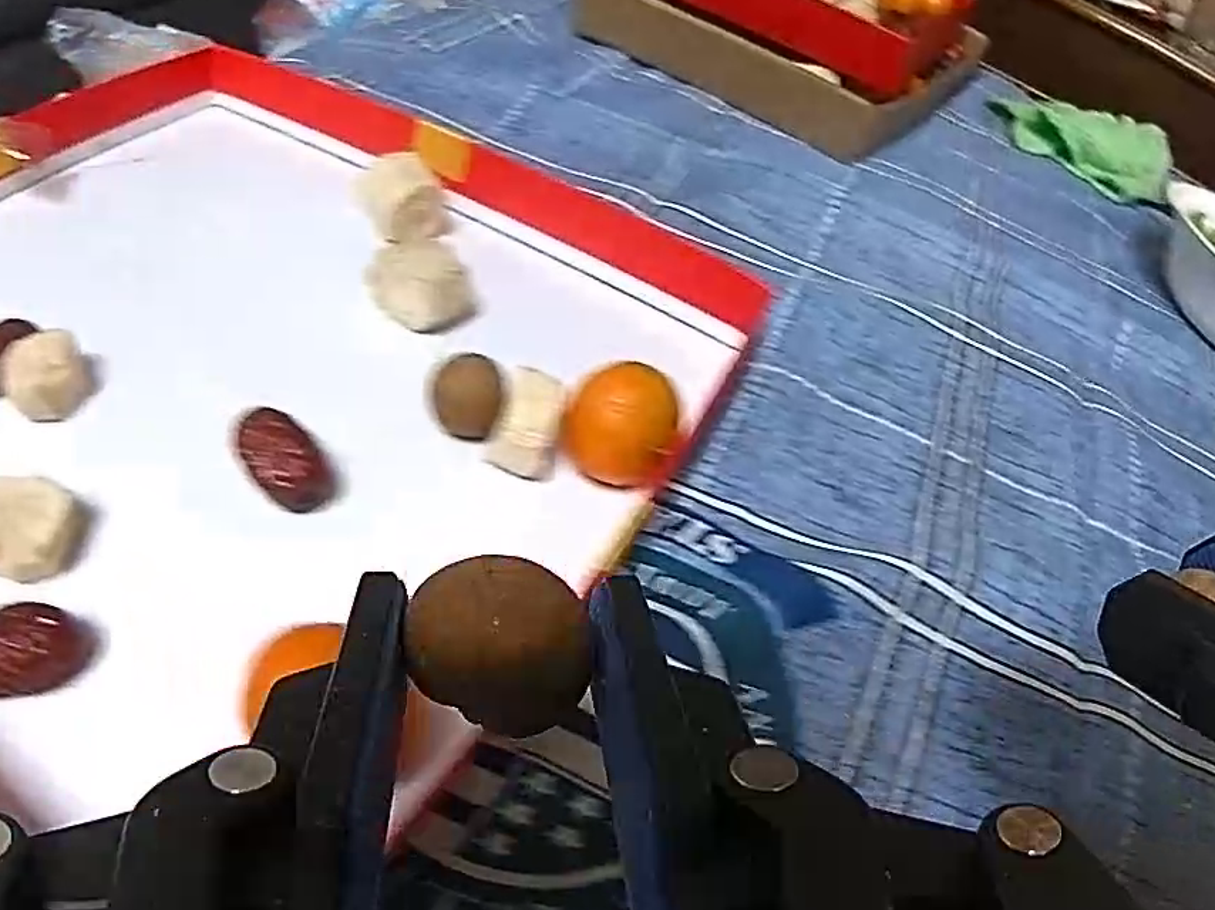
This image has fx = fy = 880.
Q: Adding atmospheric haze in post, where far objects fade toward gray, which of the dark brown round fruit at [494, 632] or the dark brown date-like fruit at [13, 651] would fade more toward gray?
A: The dark brown date-like fruit
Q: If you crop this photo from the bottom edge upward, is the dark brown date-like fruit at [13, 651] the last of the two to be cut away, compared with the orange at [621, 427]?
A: No
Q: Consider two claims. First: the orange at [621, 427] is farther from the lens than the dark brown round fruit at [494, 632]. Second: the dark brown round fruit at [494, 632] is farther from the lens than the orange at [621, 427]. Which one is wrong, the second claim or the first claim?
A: The second claim
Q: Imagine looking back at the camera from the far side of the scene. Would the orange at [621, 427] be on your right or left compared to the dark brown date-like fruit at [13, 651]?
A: Left
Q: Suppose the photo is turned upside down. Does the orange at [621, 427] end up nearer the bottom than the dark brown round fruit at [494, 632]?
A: Yes
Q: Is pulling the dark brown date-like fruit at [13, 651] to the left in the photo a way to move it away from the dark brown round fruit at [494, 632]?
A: Yes
